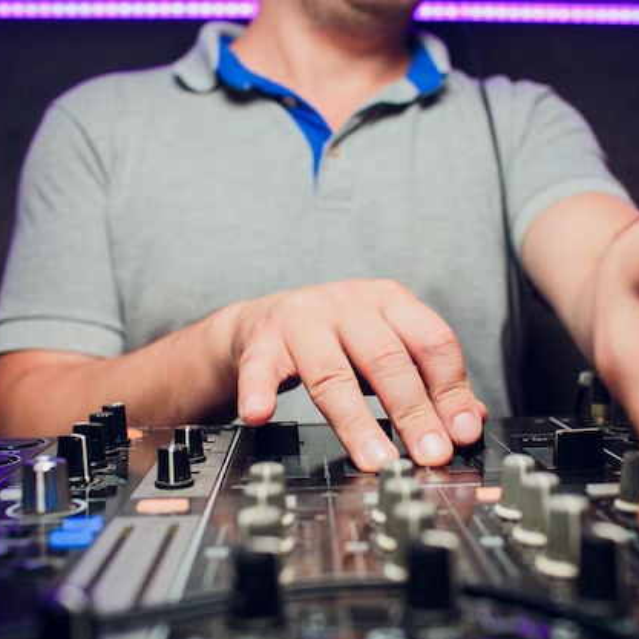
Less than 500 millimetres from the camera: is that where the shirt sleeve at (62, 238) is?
No
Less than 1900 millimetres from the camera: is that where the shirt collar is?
Yes
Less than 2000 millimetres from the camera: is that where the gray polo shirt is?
Yes
